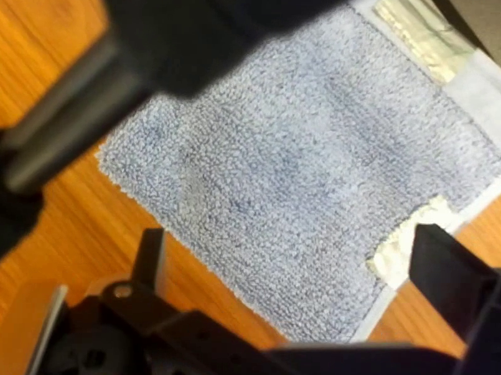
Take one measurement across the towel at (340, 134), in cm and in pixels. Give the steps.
Actual size ≈ 15.1 cm
Edges: (206, 265), (418, 58)
Apparent size = sqrt((418 - 206)^2 + (265 - 58)^2) = 296 px
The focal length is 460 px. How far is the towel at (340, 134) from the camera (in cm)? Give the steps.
Depth = focal length * actual size / apparent size = 460 * 15.1 / 296 = 23.5 cm
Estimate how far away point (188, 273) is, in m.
0.253
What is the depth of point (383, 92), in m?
0.229
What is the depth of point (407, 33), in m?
0.224
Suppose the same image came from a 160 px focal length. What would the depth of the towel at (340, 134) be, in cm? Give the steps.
Depth = focal length * actual size / apparent size = 160 * 15.1 / 296 = 8.2 cm
